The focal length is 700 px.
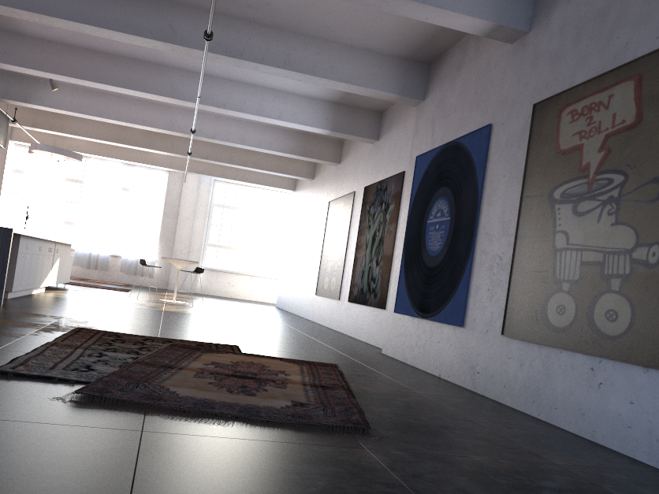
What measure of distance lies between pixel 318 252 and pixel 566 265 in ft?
35.6

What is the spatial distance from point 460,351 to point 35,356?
13.1 ft

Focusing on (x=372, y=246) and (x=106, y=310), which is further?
(x=372, y=246)

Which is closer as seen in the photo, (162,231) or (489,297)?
(489,297)

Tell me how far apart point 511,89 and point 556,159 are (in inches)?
54.4

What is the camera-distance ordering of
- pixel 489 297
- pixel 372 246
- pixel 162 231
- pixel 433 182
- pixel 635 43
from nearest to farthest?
1. pixel 635 43
2. pixel 489 297
3. pixel 433 182
4. pixel 372 246
5. pixel 162 231

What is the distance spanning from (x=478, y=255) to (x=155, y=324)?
444cm

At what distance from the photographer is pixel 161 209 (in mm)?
22742

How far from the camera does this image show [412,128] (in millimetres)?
10529

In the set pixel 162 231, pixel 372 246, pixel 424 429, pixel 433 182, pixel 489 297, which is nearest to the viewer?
pixel 424 429

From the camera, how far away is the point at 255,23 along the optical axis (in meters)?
9.02

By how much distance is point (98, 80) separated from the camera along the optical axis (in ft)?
37.3

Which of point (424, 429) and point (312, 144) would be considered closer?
point (424, 429)

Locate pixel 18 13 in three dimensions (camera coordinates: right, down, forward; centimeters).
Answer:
(-364, -274, 856)

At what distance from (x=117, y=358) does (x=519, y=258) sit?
3.44m

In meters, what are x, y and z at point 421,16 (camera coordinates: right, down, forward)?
(0.88, -2.19, 6.73)

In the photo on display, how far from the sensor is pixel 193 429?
3466 mm

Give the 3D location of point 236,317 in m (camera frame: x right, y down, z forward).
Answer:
(-1.70, 1.31, 12.88)

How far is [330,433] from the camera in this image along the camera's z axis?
3767mm

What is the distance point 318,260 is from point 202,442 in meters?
12.6

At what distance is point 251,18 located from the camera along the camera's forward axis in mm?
8900

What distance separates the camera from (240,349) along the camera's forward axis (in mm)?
7502

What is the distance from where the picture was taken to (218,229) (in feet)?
76.4
